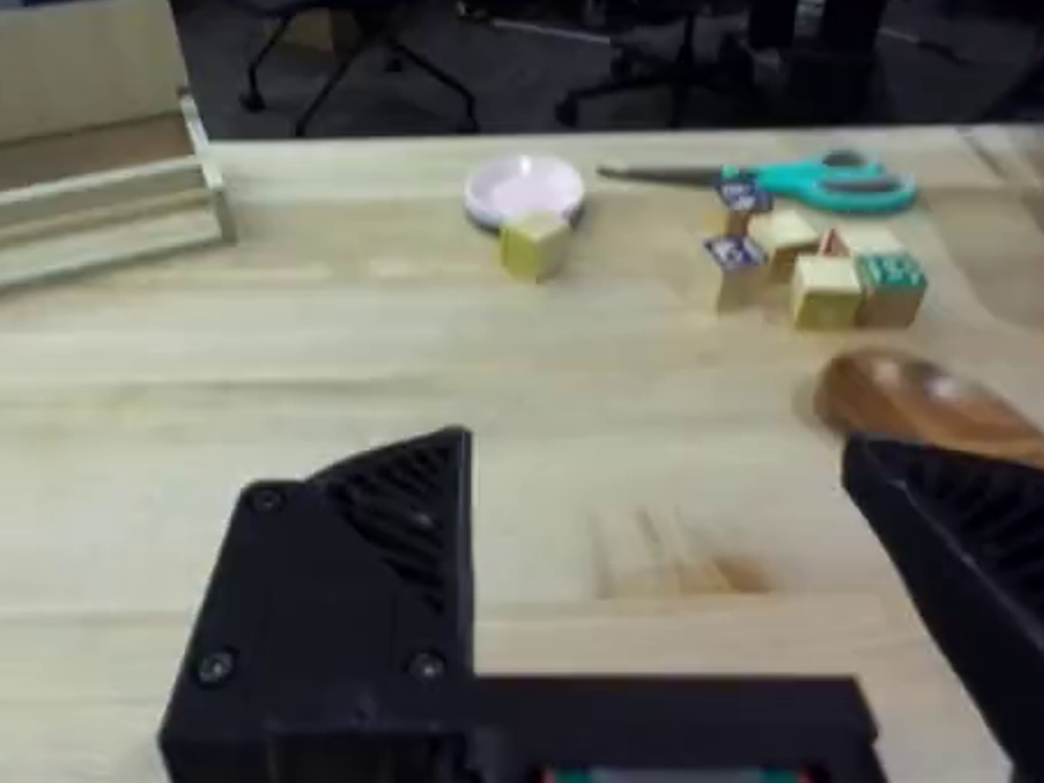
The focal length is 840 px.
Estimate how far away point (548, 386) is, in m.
0.444
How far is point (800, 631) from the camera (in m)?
0.336
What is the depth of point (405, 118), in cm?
283.4
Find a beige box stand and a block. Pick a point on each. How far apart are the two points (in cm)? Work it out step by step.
Beige box stand: at (35, 109), depth ≈ 55.9 cm
Block: at (828, 278), depth ≈ 45.7 cm
Difference in the image plane ≈ 49.9 cm
Depth difference = 55.9 - 45.7 = 10.2 cm
Straight-line distance = √(difference in the image plane² + depth difference²) = √(49.9² + 10.2²) = 50.9 cm
